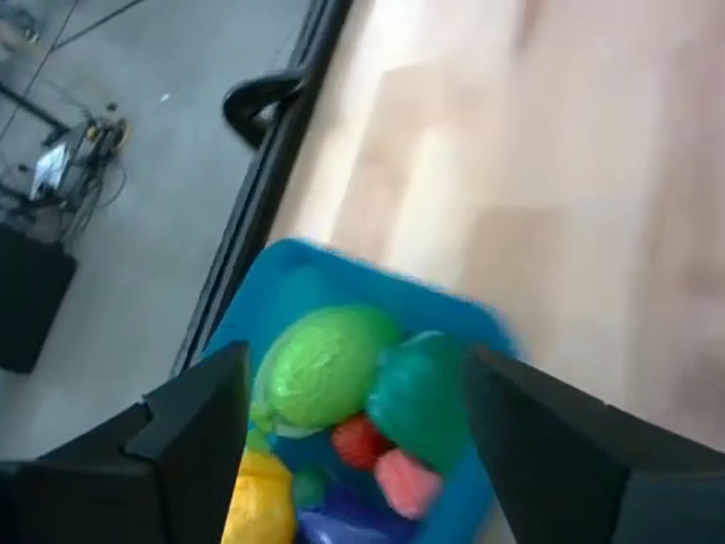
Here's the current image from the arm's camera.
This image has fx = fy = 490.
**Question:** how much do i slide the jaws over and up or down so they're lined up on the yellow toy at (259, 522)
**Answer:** Move 1.3 inches to the left and 4.3 inches down to align with the yellow toy at (259, 522).

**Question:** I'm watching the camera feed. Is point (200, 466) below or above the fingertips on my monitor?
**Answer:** In the frame, point (200, 466) is below the fingertips.

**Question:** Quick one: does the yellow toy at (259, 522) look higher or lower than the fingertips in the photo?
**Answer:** The yellow toy at (259, 522) is lower in the photo.

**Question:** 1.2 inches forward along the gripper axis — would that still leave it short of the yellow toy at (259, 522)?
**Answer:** yes

